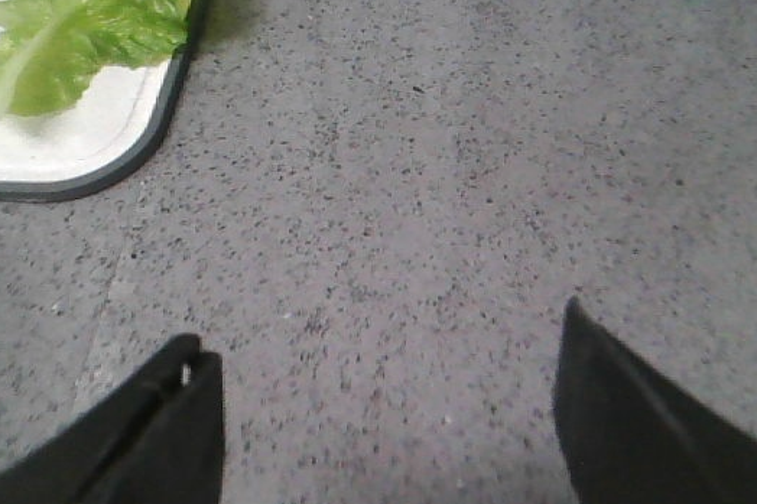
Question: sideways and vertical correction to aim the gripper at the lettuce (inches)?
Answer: Slide 5.9 inches left and 1.0 inches up.

